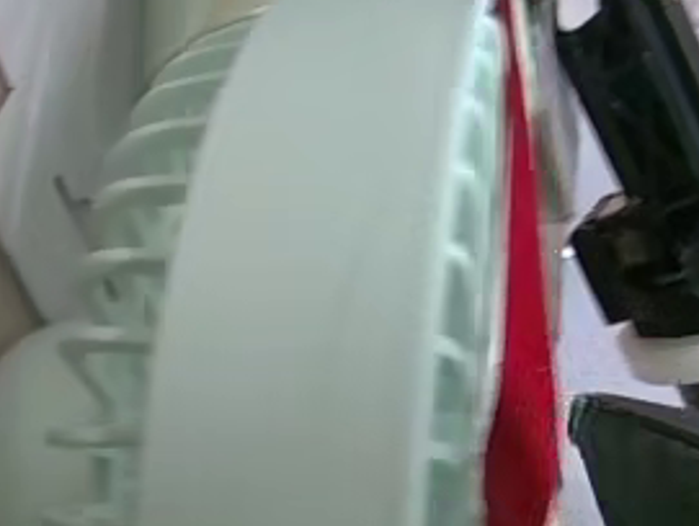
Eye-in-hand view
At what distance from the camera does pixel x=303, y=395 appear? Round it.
0.07m
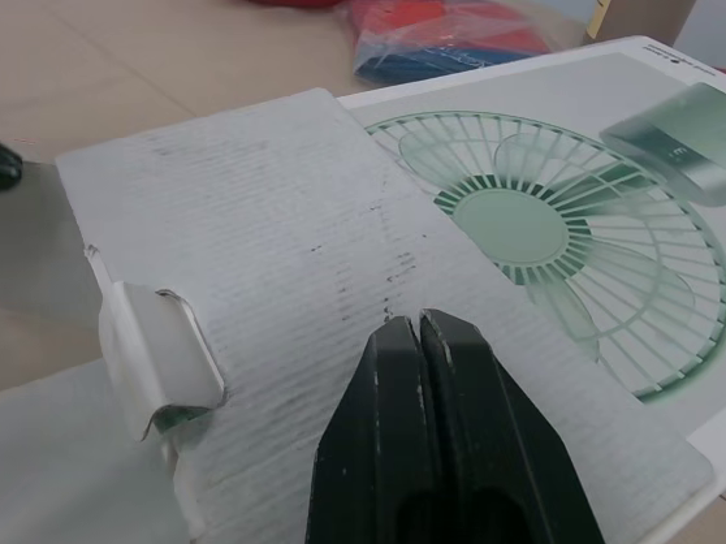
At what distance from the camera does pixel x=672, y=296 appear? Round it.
0.12m
